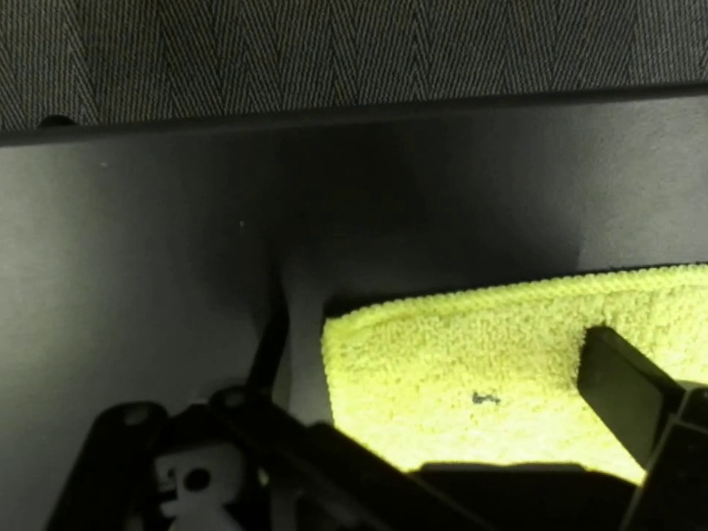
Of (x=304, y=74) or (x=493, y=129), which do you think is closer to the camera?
(x=493, y=129)

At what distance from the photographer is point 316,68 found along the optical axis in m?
0.88

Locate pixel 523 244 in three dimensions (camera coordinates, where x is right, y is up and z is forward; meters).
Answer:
(0.048, 0.006, 0.155)

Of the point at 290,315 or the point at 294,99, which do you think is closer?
the point at 290,315

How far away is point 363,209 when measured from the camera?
148 millimetres

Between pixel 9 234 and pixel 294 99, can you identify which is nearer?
pixel 9 234

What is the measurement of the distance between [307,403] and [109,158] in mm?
92

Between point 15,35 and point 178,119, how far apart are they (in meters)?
0.90

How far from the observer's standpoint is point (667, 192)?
15.2 centimetres

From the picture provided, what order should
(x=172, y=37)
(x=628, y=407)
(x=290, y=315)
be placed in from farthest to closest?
(x=172, y=37) → (x=290, y=315) → (x=628, y=407)

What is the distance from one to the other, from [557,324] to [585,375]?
1.6 centimetres

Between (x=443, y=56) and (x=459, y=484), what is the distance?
0.90m

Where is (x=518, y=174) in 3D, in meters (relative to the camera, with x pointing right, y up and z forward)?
(0.044, 0.025, 0.147)

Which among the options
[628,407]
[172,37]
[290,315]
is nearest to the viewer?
[628,407]

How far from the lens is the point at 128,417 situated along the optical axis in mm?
103

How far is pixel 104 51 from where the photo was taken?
84.6cm

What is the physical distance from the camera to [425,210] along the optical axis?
15.0 centimetres

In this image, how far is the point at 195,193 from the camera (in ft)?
0.47

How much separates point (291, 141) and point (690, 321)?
129 mm

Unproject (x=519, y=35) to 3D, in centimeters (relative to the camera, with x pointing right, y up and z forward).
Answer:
(26.9, 37.5, 89.3)

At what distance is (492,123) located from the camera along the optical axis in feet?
0.47

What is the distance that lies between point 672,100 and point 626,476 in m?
0.12

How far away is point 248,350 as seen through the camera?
0.16 metres
